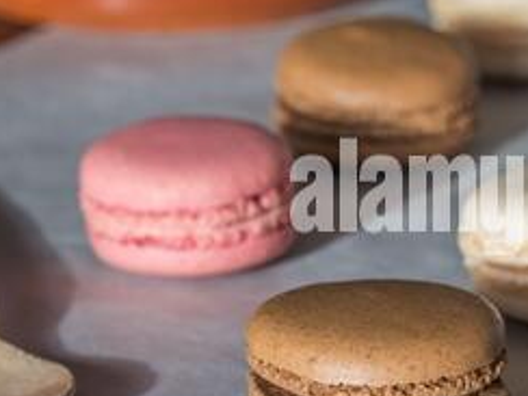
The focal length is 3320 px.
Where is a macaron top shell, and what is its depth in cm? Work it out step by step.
Location: (377, 334)
Opposite edges: (247, 334), (503, 334)
Size in the image = 503 - 247 = 256 px
Actual size ~ 4.6 cm
Depth = focal length * actual size / size in the image = 3320 * 4.6 / 256 = 59.7 cm
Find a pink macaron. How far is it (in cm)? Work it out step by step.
Location: (187, 195)
Opposite edges: (81, 198), (291, 195)
Size in the image = sqrt((291 - 81)**2 + (198 - 195)**2) = 210 px
Actual size ~ 4.3 cm
Depth = focal length * actual size / size in the image = 3320 * 4.3 / 210 = 68.0 cm
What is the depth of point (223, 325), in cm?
65.3
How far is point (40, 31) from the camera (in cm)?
82.1
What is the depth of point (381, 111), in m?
0.721
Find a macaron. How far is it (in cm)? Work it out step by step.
Location: (377, 373)
Opposite edges: (249, 377), (500, 373)
Size in the image = sqrt((500 - 249)**2 + (377 - 373)**2) = 251 px
Actual size ~ 4.5 cm
Depth = focal length * actual size / size in the image = 3320 * 4.5 / 251 = 59.5 cm
